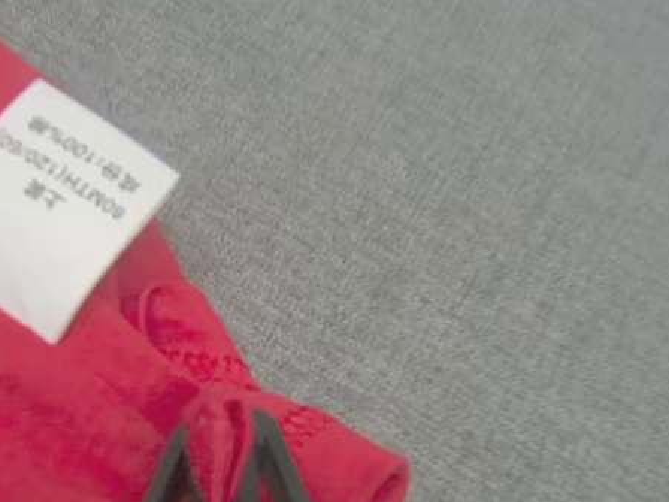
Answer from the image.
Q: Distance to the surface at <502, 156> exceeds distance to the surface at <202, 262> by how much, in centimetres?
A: 2.5
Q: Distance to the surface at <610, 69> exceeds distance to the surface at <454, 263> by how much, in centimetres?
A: 3.1
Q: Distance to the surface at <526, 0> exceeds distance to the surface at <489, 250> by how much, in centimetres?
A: 3.1
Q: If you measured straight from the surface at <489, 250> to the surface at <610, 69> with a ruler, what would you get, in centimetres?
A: 5.5
